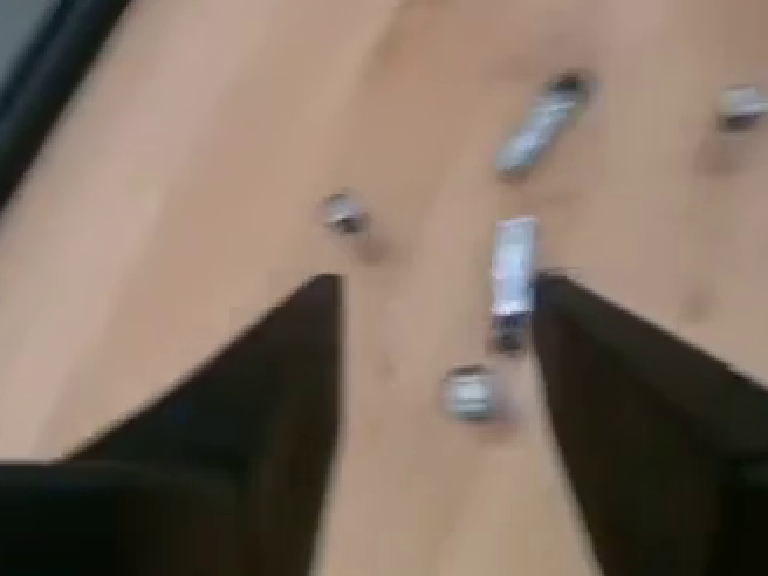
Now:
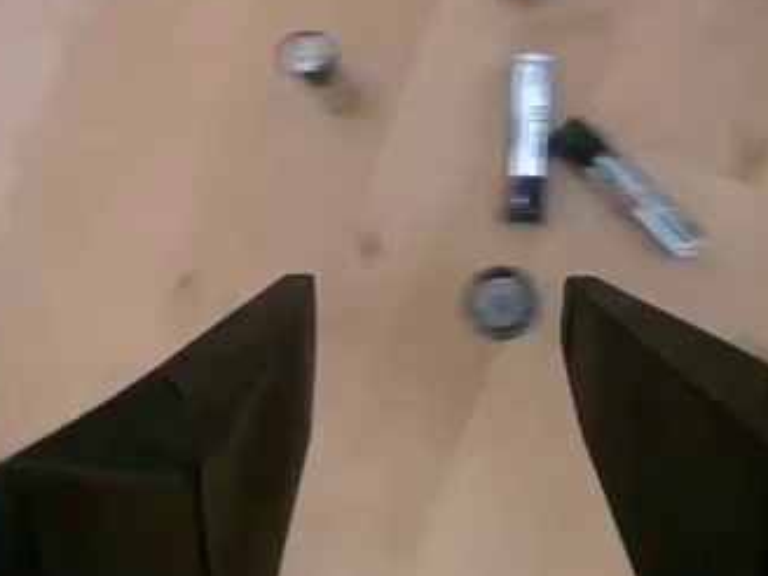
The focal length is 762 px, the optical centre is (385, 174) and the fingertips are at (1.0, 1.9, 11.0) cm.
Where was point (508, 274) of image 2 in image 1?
[485, 372]
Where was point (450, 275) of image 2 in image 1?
[444, 381]
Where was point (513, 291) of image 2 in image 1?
[491, 387]
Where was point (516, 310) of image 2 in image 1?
[494, 402]
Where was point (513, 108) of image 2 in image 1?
[501, 259]
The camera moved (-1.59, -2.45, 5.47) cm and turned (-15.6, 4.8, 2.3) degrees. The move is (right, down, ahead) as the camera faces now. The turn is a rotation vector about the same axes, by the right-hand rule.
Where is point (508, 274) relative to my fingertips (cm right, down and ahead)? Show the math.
In image 1: (485, 372)
Lens distortion: small
With the camera's turn undone = (485, 372) rotated by (15.6, -4.8, -2.3) degrees = (422, 157)
Disparity in y = 157 - 274 = -117 px
Pixels from centre = 157 - 174 = -17 px
Depth = (focal length · move down - pixels from centre · move ahead) / disparity = (762 · (-2.45) - (-17) · 5.47) / (-117) = (-1866.9 - (-92.99)) / (-117) = -1773.91 / (-117) = 15.2 cm
Right of the camera = (x - centre x) · depth / focal length = (508 - 385) · 15.2 / 762 = 2.5 cm
Down from the camera = (y - centre y) · depth / focal length = (274 - 174) · 15.2 / 762 = 2.0 cm
From the fingertips = (right, down, depth) - fingertips = (2.5, 2.0, 15.2) - (1.0, 1.9, 11.0) = (1.5, 0.1, 4.2) cm
Between the fingers? no
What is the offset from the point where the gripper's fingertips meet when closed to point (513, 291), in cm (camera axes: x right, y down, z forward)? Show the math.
In image 1: (491, 387)
Lens distortion: small
With the camera's turn undone = (491, 387) rotated by (15.6, -4.8, -2.3) degrees = (428, 170)
Disparity in y = 170 - 291 = -121 px
Pixels from centre = 170 - 174 = -4 px
Depth = (focal length · move down - pixels from centre · move ahead) / disparity = (762 · (-2.45) - (-4) · 5.47) / (-121) = (-1866.9 - (-21.88)) / (-121) = -1845.02 / (-121) = 15.2 cm
Right of the camera = (x - centre x) · depth / focal length = (513 - 385) · 15.2 / 762 = 2.6 cm
Down from the camera = (y - centre y) · depth / focal length = (291 - 174) · 15.2 / 762 = 2.3 cm
From the fingertips = (right, down, depth) - fingertips = (2.6, 2.3, 15.2) - (1.0, 1.9, 11.0) = (1.6, 0.4, 4.2) cm
Between the fingers? no
